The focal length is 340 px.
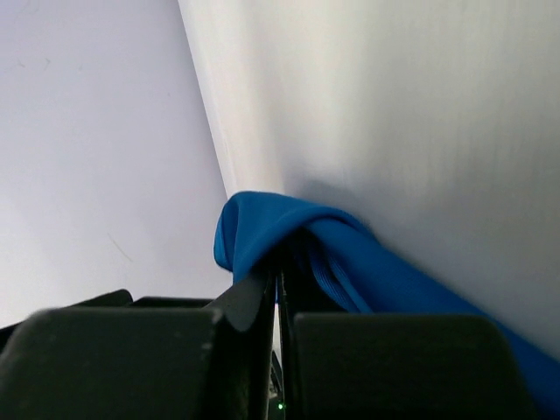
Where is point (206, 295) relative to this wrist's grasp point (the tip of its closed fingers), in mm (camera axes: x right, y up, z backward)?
(-159, -169, -596)

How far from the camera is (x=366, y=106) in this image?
0.259ft

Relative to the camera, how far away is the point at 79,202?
1.957ft

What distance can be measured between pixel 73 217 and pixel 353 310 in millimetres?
641

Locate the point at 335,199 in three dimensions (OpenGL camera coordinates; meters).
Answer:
(0.018, 0.003, -0.113)

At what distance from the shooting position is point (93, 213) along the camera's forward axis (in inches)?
23.99

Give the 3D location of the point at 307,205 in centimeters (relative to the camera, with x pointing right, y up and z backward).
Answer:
(0.9, 0.1, -11.3)

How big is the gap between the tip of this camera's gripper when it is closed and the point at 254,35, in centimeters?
9.7

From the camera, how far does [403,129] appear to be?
6.7 centimetres

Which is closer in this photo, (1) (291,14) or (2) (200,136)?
(1) (291,14)

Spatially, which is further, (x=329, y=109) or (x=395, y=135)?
(x=329, y=109)

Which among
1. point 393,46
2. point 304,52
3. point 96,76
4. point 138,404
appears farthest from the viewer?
point 96,76

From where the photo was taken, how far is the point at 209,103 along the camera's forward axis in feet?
1.489

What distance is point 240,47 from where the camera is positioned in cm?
18.8

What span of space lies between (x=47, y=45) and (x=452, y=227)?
63.0cm

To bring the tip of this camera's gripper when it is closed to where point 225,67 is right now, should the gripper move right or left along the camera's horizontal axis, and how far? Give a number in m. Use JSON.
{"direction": "left", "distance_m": 0.039}

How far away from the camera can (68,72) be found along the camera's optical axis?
1.712 ft

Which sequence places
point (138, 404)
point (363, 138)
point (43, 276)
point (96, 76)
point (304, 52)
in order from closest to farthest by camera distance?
point (138, 404)
point (363, 138)
point (304, 52)
point (96, 76)
point (43, 276)

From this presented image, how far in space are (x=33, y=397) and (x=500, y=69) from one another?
0.062 meters

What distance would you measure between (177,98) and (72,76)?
6.21 inches

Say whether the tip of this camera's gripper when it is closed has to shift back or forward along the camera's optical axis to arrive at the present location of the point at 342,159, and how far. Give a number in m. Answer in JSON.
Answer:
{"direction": "back", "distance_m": 0.050}

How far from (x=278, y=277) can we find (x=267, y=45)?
0.305 ft

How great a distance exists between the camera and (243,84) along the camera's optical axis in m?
0.207

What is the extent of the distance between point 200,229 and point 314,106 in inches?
23.64

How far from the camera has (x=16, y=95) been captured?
20.24 inches

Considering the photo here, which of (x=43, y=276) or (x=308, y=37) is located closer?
(x=308, y=37)

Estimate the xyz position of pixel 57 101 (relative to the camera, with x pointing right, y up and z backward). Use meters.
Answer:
(-0.351, 0.170, -0.531)
